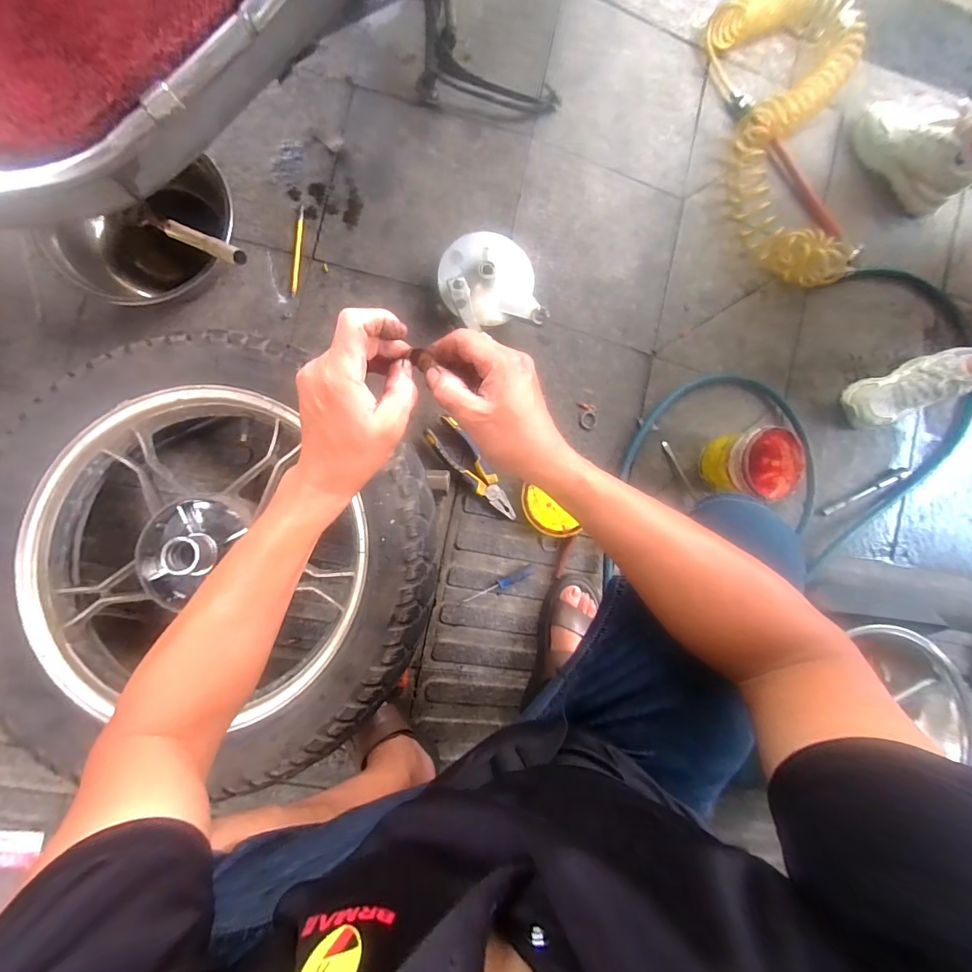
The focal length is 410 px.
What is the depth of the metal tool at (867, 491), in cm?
83.2
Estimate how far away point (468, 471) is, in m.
0.647
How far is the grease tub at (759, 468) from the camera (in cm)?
74.1
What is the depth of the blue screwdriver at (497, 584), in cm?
67.5
